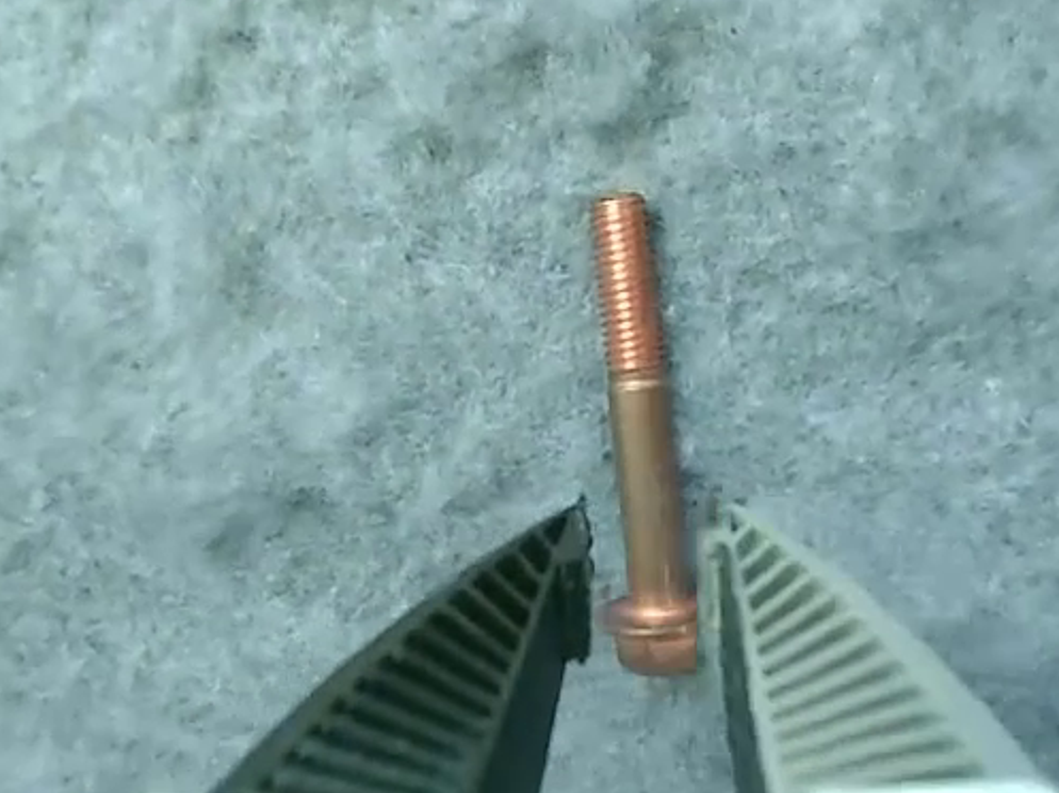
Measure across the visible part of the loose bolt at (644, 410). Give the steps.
Real span ≈ 7.4 cm
Opposite edges: (637, 194), (653, 675)
Span in pixels = √((653 - 637)² + (675 - 194)²) = 481 px
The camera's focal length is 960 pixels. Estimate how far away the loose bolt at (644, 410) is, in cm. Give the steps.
Distance from the camera = focal length × real span / span in pixels = 960 × 7.4 / 481 = 14.8 cm
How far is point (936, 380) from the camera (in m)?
0.156
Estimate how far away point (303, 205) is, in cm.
15.3
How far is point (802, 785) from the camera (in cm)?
8.0
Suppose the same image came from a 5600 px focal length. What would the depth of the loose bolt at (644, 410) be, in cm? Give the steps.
Distance from the camera = focal length × real span / span in pixels = 5600 × 7.4 / 481 = 86.2 cm
